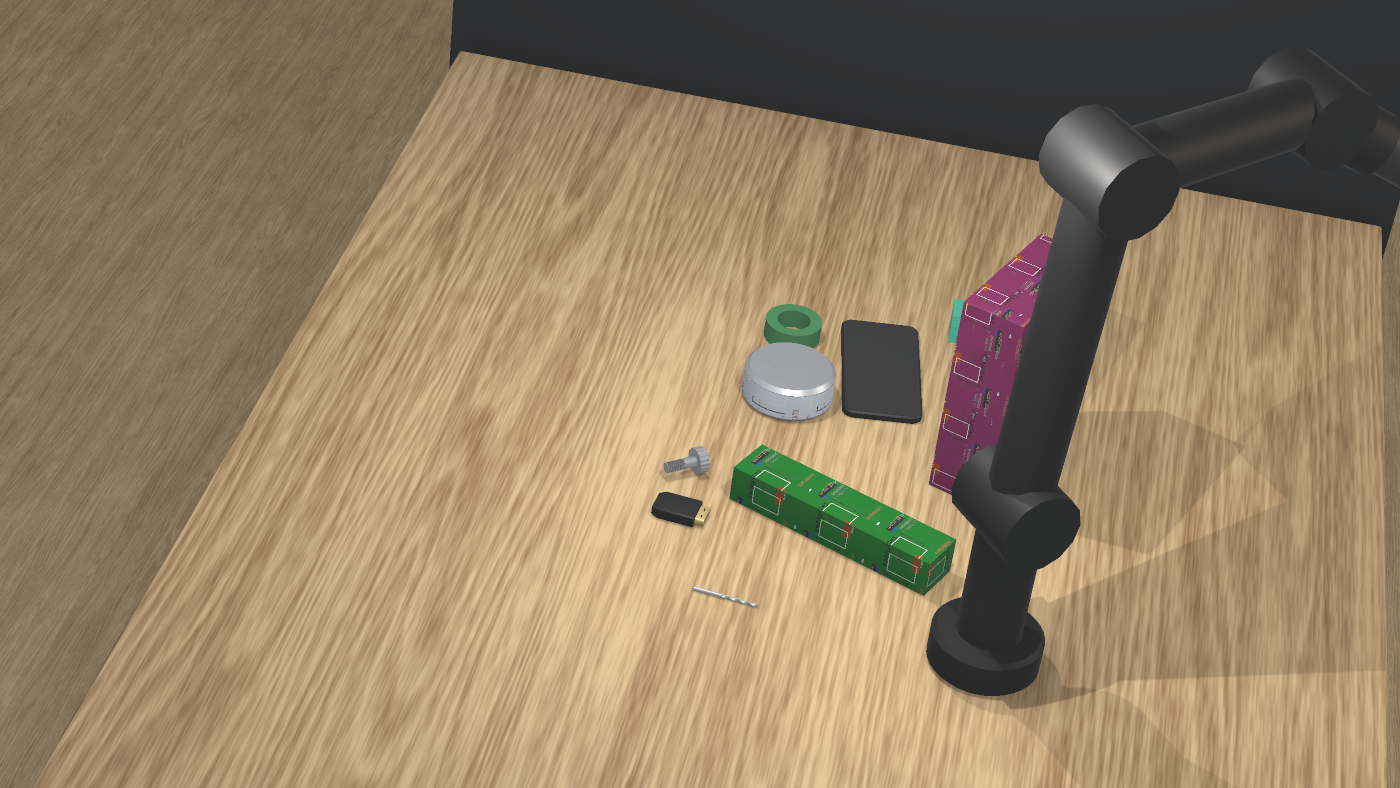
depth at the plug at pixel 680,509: 2.42 meters
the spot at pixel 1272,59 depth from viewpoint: 2.25 meters
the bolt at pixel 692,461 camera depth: 2.47 meters
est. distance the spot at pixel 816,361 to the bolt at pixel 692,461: 0.18 meters
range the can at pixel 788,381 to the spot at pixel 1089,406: 0.30 meters
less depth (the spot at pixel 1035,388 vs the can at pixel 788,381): the spot at pixel 1035,388
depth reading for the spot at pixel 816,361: 2.59 meters
